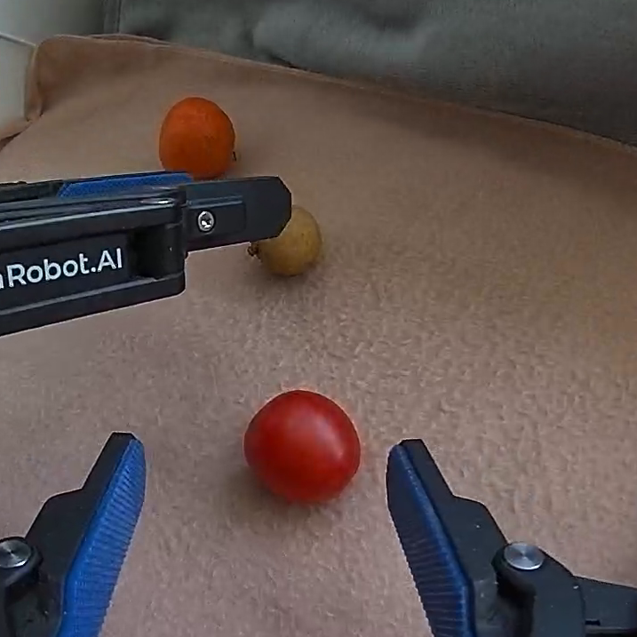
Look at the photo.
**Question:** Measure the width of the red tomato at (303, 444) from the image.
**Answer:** 3.2 cm.

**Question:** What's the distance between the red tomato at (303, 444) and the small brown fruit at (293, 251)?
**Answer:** 7.9 cm.

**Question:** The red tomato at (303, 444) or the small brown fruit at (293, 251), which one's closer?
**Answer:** The red tomato.

